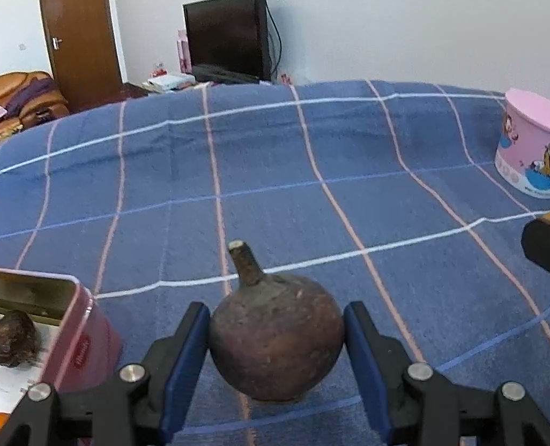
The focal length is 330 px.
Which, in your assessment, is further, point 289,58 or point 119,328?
point 289,58

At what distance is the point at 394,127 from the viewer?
307 mm

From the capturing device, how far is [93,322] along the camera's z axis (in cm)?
13.5

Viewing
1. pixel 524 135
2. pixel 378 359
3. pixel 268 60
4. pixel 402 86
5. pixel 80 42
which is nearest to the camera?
pixel 378 359

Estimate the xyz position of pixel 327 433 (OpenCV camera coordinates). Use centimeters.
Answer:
(2.3, 9.2, 12.1)

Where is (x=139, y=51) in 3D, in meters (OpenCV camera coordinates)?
(-1.461, -1.855, 2.978)

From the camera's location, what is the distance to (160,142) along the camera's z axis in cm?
28.8

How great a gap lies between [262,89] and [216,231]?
163 millimetres

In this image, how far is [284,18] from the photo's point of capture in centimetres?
134.6

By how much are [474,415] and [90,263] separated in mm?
239

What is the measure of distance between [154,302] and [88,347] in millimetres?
58

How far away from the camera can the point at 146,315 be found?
6.91 inches

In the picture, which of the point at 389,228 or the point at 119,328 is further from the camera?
the point at 389,228

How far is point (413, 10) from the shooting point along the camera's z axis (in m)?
0.876

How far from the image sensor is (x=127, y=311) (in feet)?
0.583

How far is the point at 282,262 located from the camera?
0.207m

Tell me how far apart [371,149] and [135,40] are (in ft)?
11.976

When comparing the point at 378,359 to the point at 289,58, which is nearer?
the point at 378,359

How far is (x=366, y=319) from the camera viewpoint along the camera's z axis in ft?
0.335

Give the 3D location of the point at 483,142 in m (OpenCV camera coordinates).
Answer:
(0.240, -0.093, 0.315)

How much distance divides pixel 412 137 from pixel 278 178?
14.8 cm

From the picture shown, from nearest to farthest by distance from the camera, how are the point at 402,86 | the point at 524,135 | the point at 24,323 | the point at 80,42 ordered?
the point at 24,323, the point at 524,135, the point at 402,86, the point at 80,42

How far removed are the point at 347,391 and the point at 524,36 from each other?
104.6 cm
